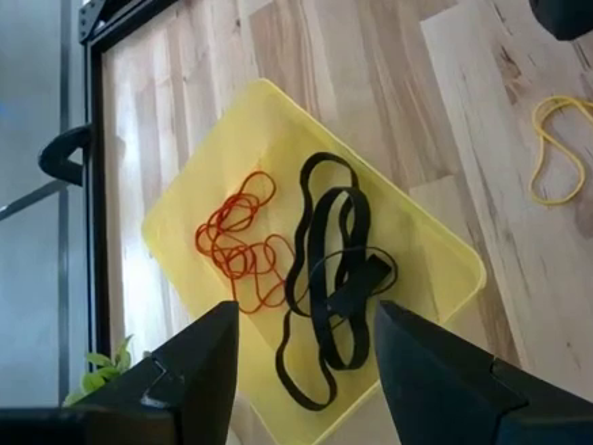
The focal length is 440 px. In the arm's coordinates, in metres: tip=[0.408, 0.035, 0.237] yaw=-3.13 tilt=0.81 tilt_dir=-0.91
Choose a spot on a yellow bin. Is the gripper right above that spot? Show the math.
Yellow bin: pixel (433, 258)
Where the gripper would land: (478, 351)
Gap right in the picture ≈ -0.023 m
Gap up in the picture ≈ 0.070 m
Picture right, in the arm's axes = (cos(yaw), sin(yaw)) = (cos(-3.13), sin(-3.13)) = (-1.000, -0.012)
Picture up, in the arm's axes = (-sin(yaw), cos(yaw)) = (0.012, -1.000)
Move = gap right · picture right + gap up · picture up = -0.023 · (-1.000, -0.012) + 0.070 · (0.012, -1.000) = (0.024, -0.070) m
Goal = tip + move = (0.408, 0.035) + (0.024, -0.070) = (0.432, -0.035) m
Distance to move = √(0.024² + (-0.070)²) = 0.074 m
Lined up (within 0.02 m)? 0.074 ≥ 0.02, so no
